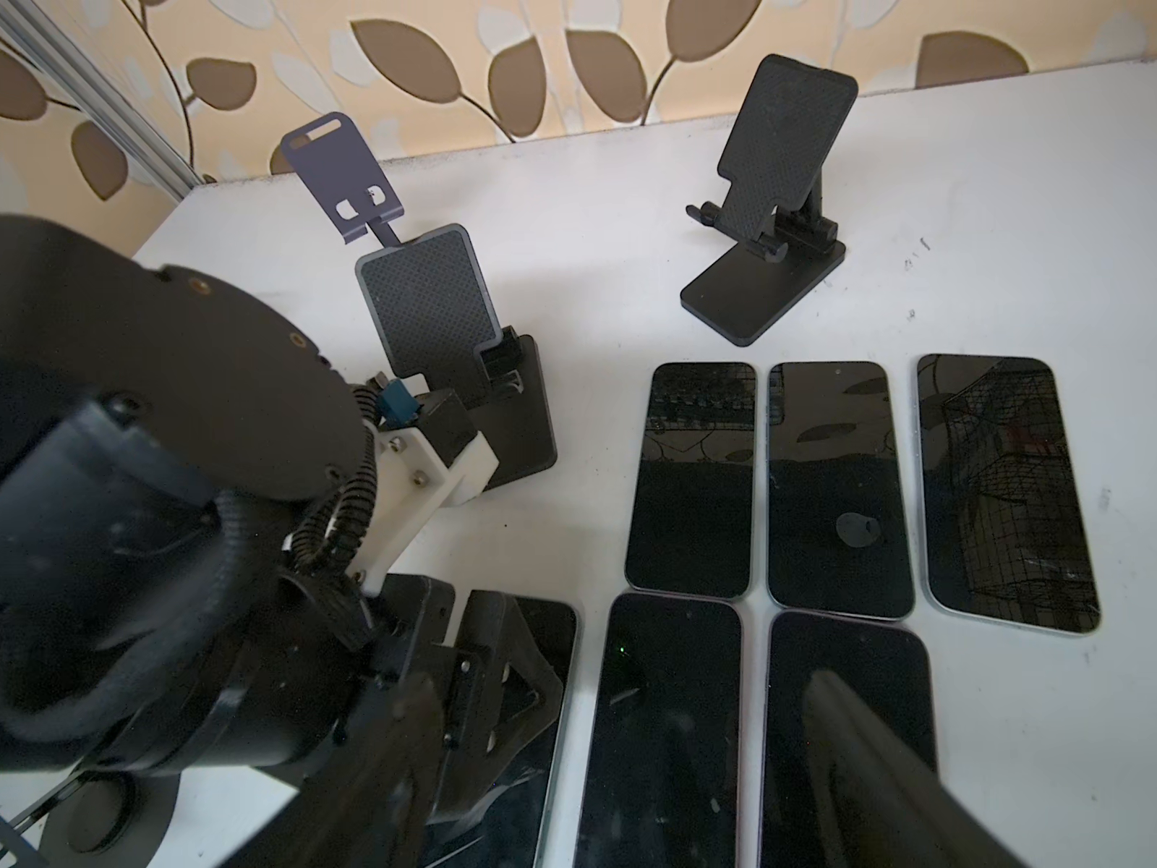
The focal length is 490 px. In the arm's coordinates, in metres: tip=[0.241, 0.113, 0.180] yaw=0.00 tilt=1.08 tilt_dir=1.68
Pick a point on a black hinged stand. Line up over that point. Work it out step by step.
Black hinged stand: at (795, 106)
Going straight down, the gripper lands at: (688, 744)
Gap right in the picture ≈ 0.096 m
Gap up in the picture ≈ 0.291 m
Picture right, in the arm's axes = (cos(yaw), sin(yaw)) = (cos(0.00), sin(0.00)) = (1.000, 0.000)
Picture up, in the arm's axes = (-sin(yaw), cos(yaw)) = (0.000, 1.000)
Move = gap right × picture right + gap up × picture up = 0.096 × (1.000, 0.000) + 0.291 × (0.000, 1.000) = (0.096, 0.291) m
Target = tip + move = (0.241, 0.113) + (0.096, 0.291) = (0.337, 0.404) m
Distance to move = √(0.096² + 0.291²) = 0.306 m
Lined up before the move (within 0.02 m)? 0.306 ≥ 0.02, so no
